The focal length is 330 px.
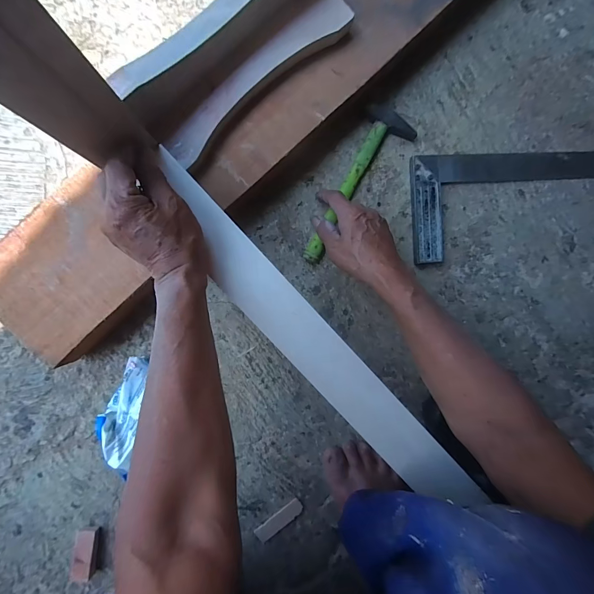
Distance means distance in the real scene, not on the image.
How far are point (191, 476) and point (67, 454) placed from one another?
1.111 ft

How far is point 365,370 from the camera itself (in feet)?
1.241

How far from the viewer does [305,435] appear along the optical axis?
49.0 centimetres

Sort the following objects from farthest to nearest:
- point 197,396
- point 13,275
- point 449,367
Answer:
point 13,275, point 449,367, point 197,396

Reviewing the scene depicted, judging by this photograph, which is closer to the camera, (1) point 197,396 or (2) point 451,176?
(1) point 197,396

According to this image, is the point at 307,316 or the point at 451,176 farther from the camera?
the point at 451,176

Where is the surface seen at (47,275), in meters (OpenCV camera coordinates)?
(-0.298, -0.026, 0.389)

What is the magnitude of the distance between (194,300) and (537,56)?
24.05 inches

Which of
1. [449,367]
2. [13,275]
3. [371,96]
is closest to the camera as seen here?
[449,367]

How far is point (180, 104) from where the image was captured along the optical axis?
36.0cm

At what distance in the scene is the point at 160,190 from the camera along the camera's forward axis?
30.8 cm

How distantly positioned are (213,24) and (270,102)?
9.6 centimetres

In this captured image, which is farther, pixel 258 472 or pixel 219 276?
pixel 258 472

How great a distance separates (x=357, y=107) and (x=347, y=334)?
33.0 centimetres

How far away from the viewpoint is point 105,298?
0.395 meters

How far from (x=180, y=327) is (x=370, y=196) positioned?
33.4 centimetres

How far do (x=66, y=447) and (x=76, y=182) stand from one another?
366 millimetres

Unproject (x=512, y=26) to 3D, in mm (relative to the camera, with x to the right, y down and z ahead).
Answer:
(319, -399, 481)

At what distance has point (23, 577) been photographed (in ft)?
1.536

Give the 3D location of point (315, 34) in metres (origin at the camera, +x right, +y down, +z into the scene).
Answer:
(0.022, -0.306, 0.379)

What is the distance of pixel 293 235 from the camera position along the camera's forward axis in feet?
1.556

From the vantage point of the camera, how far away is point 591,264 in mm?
509

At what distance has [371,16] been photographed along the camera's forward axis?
0.409 m
